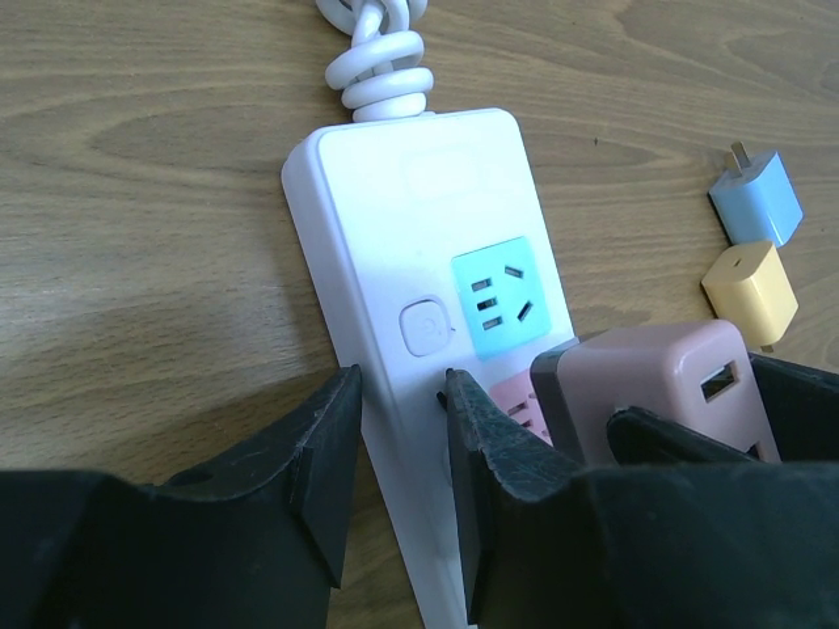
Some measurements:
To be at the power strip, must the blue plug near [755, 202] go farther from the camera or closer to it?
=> closer
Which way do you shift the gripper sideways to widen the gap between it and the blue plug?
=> left
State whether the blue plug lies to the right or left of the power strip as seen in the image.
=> right
